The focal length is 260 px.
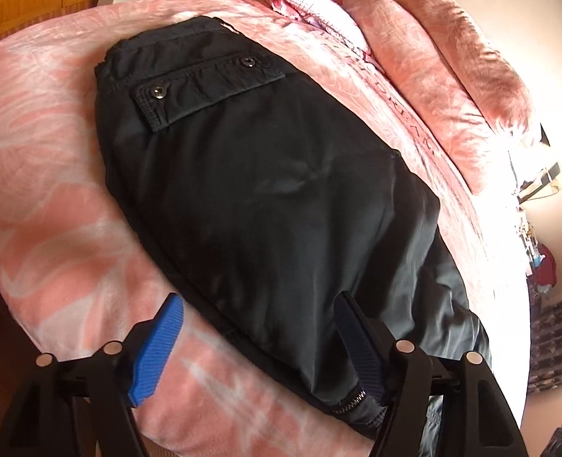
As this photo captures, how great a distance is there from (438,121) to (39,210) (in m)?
0.738

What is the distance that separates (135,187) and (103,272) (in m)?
0.053

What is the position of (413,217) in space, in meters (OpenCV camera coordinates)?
(0.116, -0.009, 0.205)

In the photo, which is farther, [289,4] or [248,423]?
[289,4]

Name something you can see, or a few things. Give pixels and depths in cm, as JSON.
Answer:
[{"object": "flap pocket", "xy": [209, 87], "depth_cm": 15.9}]

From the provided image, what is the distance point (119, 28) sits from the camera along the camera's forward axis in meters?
0.201

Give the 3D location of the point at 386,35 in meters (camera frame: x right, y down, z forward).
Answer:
(0.280, -0.483, 0.485)

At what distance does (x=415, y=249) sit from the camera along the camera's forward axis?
19.7 cm

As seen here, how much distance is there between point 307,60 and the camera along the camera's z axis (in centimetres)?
36.9

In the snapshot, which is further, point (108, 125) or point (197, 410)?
point (108, 125)

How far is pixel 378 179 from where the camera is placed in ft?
0.653

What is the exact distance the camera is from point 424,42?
46.7 centimetres

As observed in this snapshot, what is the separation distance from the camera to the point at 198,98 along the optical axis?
153 mm

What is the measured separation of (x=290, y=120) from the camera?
175mm

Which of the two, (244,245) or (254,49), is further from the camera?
(254,49)

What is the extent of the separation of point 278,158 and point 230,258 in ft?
0.230

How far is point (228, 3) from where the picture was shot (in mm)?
383

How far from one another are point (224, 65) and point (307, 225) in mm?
141
